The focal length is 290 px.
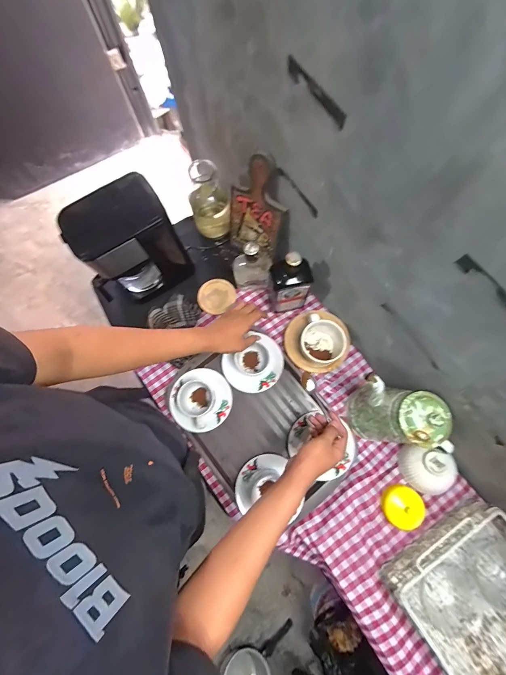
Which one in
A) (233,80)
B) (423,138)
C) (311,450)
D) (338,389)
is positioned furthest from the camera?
(338,389)

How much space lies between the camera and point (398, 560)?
0.585 meters

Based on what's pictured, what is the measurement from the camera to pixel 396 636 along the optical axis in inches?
22.13

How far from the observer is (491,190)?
270mm

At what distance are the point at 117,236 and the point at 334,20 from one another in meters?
0.448

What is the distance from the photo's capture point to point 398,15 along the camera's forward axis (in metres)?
0.256

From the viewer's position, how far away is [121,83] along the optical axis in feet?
5.388

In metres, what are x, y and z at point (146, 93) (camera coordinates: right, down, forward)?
(-0.798, -1.835, 2.191)

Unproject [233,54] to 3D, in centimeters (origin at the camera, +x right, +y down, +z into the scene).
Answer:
(-3.3, -48.4, 49.9)

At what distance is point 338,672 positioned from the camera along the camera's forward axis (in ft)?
3.358

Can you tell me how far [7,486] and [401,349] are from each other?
1.919 feet

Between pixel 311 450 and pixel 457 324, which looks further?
pixel 311 450

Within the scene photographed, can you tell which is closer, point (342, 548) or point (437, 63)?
point (437, 63)

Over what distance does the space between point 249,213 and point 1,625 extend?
0.706 m

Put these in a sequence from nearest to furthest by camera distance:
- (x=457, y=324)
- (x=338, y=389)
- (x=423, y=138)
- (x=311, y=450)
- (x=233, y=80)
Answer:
1. (x=423, y=138)
2. (x=457, y=324)
3. (x=311, y=450)
4. (x=233, y=80)
5. (x=338, y=389)

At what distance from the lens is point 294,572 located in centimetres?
123.9

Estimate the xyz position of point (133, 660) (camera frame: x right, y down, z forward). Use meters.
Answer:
(-0.083, 0.225, 0.203)

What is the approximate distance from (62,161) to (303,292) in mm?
1957

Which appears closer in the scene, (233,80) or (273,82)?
(273,82)

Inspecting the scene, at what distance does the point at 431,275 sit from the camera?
39.4cm

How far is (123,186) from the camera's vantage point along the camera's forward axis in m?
0.583

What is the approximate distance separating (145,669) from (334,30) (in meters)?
0.612

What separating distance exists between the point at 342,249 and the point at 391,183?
0.186 metres
